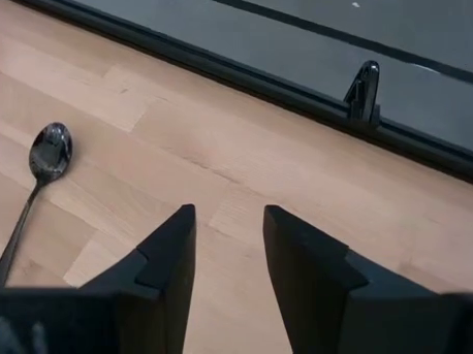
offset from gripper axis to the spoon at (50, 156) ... 0.145 m left, 0.038 m down
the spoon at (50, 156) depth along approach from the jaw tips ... 0.188 m
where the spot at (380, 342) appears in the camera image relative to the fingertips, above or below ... below
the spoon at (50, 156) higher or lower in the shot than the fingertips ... higher
